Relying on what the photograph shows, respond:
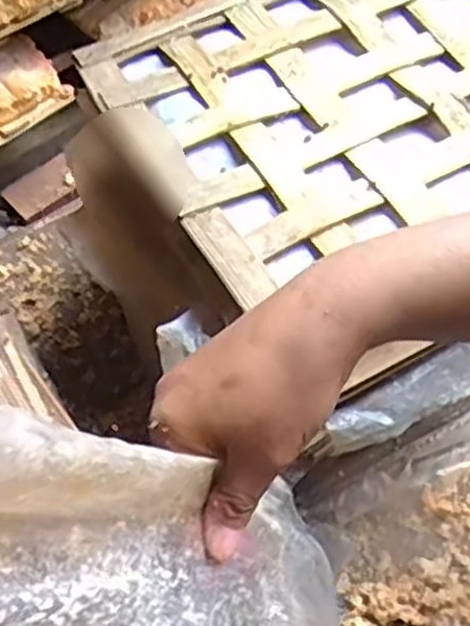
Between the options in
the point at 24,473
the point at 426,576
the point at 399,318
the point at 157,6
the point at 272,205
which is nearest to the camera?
the point at 24,473

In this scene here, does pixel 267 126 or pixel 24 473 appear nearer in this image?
pixel 24 473

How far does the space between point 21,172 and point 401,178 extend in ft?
1.711

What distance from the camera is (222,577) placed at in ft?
1.096

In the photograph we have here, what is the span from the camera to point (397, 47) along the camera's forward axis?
662 mm

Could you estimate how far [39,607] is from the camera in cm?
22.6

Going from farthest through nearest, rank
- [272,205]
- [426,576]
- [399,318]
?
1. [426,576]
2. [272,205]
3. [399,318]

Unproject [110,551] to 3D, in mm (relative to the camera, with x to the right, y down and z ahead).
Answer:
(-43, 83, 267)

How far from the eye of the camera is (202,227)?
1.842ft

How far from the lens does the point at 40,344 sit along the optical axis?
0.812 m

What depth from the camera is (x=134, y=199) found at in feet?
2.072

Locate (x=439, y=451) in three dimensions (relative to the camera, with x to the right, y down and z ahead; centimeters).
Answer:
(18.5, 12.5, 67.1)

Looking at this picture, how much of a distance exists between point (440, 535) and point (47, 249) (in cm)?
52.5

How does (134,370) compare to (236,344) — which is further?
(134,370)

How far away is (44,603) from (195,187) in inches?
15.60

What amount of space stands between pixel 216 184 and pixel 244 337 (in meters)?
0.300

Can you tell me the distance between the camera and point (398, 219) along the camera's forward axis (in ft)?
1.825

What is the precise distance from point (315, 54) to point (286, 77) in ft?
0.126

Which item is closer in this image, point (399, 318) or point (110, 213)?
point (399, 318)

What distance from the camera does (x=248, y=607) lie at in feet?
1.147

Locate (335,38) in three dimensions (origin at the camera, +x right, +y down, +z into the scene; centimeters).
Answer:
(8.9, -24.2, 66.6)

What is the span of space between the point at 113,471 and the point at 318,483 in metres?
0.442

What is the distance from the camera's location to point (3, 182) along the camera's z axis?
0.931 meters
